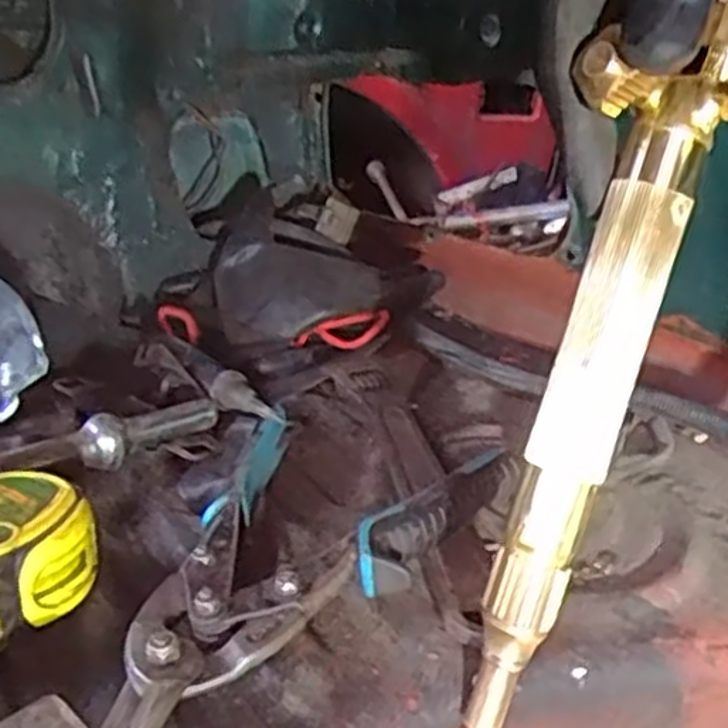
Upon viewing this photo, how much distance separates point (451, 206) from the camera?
1739 mm

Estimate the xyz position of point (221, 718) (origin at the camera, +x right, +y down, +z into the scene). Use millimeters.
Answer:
(-49, 122, 309)

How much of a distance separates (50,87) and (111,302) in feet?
0.475

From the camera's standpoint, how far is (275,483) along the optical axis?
0.442 meters

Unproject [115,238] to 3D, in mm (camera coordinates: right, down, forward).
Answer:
(-174, -88, 619)

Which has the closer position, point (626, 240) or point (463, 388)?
point (626, 240)

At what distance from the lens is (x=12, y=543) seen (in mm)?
319

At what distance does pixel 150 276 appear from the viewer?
0.638 m

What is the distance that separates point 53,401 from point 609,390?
32.6 centimetres

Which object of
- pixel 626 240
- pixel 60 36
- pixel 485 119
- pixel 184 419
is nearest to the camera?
pixel 626 240

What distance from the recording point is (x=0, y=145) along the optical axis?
1.846ft

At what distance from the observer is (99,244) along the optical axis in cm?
61.2

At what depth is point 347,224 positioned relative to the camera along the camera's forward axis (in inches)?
26.09

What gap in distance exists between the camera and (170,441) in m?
0.447

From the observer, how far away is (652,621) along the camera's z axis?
0.370 meters

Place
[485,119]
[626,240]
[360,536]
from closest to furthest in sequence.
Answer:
[626,240] → [360,536] → [485,119]

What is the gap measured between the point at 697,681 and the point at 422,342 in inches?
11.71

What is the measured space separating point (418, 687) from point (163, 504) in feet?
0.508

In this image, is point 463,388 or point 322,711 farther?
point 463,388

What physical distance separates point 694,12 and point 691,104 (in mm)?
33

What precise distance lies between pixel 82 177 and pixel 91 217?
27mm

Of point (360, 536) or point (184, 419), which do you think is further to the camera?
point (184, 419)

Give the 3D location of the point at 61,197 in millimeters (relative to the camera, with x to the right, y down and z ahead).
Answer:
(-201, -111, 588)
